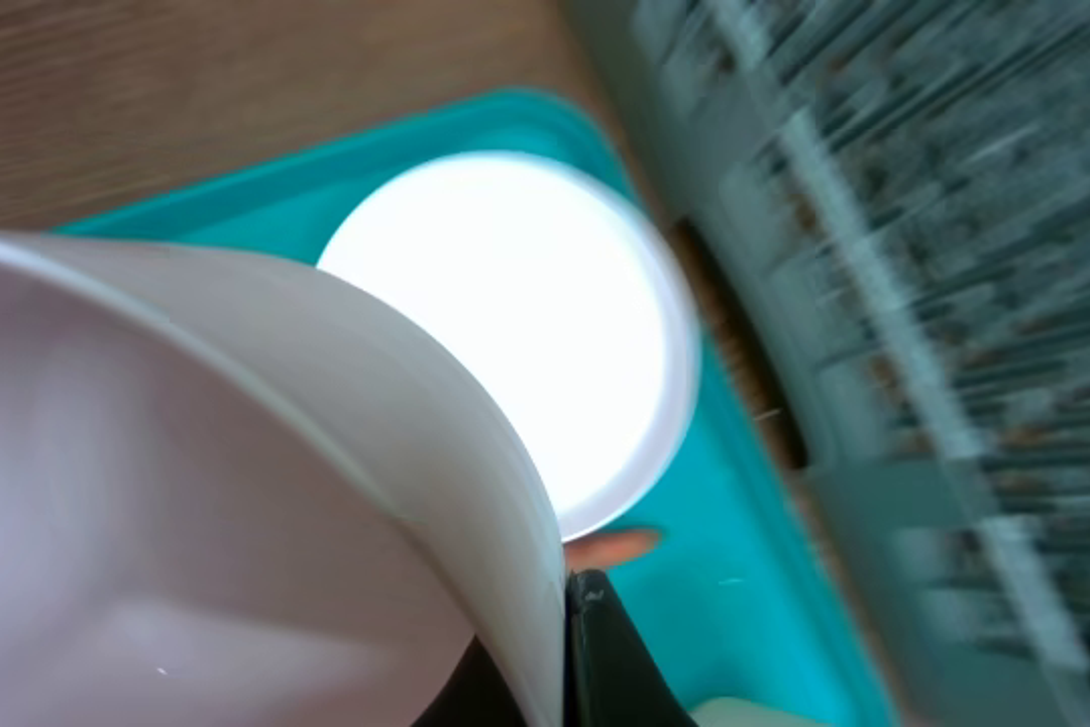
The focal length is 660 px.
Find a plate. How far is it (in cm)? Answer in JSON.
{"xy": [537, 322], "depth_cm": 33.1}
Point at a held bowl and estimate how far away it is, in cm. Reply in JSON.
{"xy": [174, 485], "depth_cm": 11.9}
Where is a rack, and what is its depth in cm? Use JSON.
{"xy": [963, 303], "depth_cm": 41.1}
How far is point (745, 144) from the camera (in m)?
0.31
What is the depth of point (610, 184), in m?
0.35
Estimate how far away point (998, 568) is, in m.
0.28
